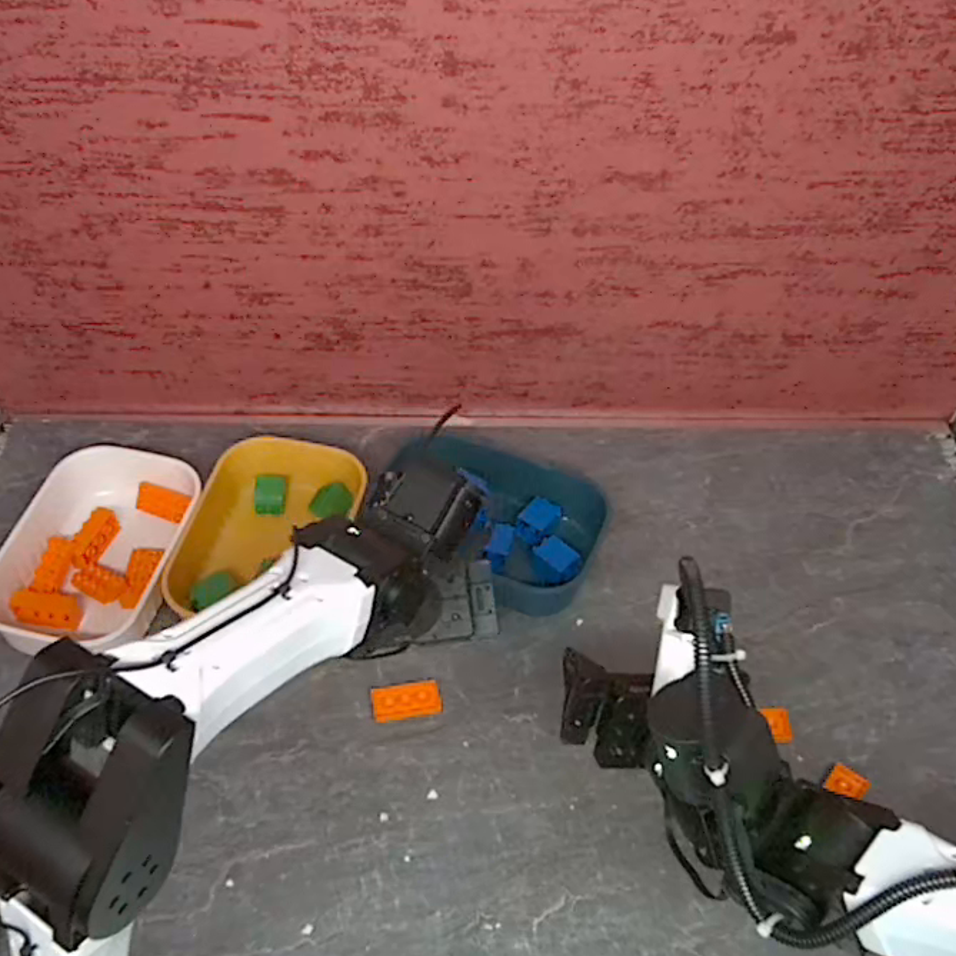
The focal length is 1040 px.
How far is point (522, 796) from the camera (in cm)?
94.3
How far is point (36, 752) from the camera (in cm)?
51.8
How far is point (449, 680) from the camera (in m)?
1.023
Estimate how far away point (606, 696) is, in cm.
75.0
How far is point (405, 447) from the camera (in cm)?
114.2
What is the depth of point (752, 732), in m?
0.608
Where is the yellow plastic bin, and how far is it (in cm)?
(247, 499), 116.2 cm
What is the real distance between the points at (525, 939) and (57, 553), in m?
0.602
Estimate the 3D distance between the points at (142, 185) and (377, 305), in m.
0.270
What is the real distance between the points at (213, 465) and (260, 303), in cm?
18.7
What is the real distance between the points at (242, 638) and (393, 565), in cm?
13.0
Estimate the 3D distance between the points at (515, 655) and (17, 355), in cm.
67.1
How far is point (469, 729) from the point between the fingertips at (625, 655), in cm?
21.3
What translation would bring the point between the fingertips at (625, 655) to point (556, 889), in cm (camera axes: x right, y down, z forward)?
-4.9, 20.8, 5.2
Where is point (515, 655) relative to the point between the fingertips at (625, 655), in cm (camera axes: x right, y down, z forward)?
-7.3, 2.7, 20.7
